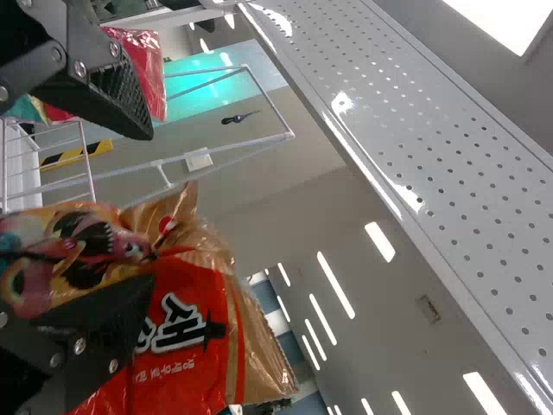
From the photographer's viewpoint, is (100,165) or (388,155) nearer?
(388,155)

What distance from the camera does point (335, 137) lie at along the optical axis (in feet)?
1.176

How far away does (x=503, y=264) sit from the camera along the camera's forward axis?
0.918 feet

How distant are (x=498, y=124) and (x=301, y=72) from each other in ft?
0.759

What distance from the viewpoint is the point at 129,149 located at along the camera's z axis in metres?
1.729

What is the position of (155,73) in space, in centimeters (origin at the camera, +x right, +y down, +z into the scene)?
(-13.4, -14.1, 36.1)

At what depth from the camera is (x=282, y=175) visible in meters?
1.591

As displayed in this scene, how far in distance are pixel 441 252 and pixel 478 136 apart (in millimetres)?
157

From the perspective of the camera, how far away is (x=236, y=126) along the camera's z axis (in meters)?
1.790

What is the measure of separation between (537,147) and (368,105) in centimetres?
18.1

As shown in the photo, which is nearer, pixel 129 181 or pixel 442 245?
pixel 442 245

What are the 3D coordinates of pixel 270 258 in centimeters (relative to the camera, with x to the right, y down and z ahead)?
(-6.1, 31.4, 199.7)

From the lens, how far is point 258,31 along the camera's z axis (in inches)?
18.30

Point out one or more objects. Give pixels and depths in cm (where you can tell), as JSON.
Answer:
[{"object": "snack bag", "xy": [186, 345]}, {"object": "perforated white panel", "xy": [448, 189], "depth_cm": 32.2}]

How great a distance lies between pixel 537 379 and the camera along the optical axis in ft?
0.765

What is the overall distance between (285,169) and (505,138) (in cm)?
127.4

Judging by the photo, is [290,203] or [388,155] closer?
[388,155]

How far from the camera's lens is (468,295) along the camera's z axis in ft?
0.870
